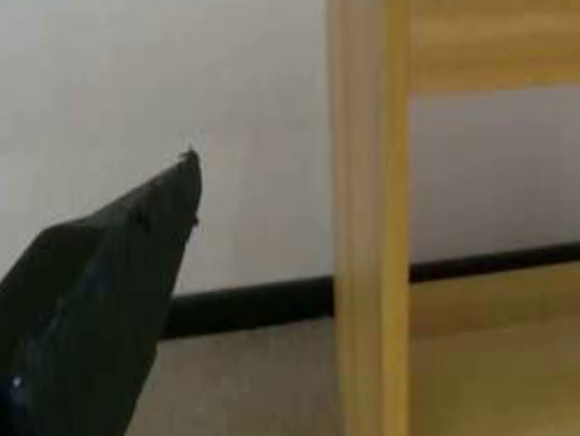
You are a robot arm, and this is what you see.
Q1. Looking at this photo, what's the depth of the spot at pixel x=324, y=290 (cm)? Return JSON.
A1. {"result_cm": 89}

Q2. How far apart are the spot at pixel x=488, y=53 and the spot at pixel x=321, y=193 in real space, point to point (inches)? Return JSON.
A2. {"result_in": 21}

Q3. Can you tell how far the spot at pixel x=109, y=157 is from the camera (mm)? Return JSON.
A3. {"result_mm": 830}

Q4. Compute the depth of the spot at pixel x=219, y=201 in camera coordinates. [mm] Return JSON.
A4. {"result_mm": 850}

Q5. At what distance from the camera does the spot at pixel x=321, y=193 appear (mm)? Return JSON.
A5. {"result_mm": 847}

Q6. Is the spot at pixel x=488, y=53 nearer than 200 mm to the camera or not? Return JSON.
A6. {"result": false}

